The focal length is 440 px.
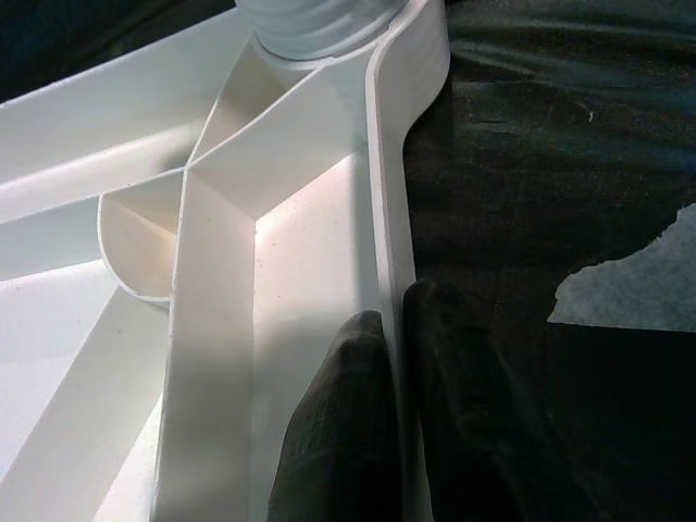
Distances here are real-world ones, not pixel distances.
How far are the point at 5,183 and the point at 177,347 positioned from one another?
21.6 cm

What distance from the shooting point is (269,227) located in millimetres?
150

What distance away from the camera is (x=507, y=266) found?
0.373 feet

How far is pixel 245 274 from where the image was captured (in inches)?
5.60

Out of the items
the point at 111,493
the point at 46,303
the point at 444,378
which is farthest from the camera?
the point at 46,303

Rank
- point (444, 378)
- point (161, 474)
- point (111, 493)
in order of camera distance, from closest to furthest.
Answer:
point (444, 378) < point (161, 474) < point (111, 493)

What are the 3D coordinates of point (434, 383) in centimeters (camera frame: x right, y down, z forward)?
(1.2, 1.9, 6.8)

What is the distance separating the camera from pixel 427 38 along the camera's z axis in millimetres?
119

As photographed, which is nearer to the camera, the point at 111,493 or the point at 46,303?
the point at 111,493

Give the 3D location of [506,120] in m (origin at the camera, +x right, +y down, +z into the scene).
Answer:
(0.046, -0.042, 0.133)

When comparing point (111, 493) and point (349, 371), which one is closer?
point (349, 371)

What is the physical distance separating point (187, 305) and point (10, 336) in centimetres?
12.7

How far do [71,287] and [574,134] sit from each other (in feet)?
0.653

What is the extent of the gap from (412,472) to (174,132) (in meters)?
0.186

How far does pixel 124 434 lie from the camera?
13.5cm

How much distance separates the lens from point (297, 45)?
4.88 inches

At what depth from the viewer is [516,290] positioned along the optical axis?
110 millimetres

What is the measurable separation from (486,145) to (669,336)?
0.069m

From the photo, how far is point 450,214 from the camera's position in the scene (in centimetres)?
12.9

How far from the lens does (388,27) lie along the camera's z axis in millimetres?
114

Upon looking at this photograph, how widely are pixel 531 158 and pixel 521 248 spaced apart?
29 millimetres

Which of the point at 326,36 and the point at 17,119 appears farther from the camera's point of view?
the point at 17,119

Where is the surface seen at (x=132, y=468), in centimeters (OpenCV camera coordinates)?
(-6.7, 6.3, 13.2)
